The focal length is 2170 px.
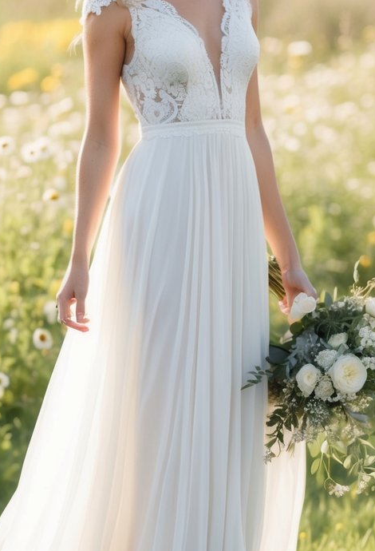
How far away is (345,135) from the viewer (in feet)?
48.3

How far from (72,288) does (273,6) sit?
73.4 feet

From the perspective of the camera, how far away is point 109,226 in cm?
558

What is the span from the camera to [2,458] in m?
8.12

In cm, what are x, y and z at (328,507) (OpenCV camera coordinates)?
(51, 84, 793)

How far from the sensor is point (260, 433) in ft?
18.1

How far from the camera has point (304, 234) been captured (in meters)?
12.1

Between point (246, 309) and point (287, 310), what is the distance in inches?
17.8

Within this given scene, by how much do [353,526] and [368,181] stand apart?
644 centimetres

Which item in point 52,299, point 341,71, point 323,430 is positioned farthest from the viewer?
point 341,71

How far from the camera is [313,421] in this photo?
17.1 ft

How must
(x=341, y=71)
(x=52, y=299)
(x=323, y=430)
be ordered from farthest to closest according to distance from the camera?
(x=341, y=71) > (x=52, y=299) > (x=323, y=430)

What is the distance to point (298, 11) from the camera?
25947mm

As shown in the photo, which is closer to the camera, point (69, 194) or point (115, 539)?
point (115, 539)

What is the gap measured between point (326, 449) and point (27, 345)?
3.18 meters

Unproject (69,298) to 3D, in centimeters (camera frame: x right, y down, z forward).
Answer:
(-30, 6, 544)

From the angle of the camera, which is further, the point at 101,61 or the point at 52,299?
the point at 52,299

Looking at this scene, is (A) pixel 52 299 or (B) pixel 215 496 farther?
(A) pixel 52 299

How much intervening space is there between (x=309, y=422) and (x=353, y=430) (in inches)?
5.4

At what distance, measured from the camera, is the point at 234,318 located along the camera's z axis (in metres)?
5.46

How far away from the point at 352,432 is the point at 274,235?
79cm

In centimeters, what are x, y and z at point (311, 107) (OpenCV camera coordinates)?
(87, -117, 1518)

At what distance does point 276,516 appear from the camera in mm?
5845
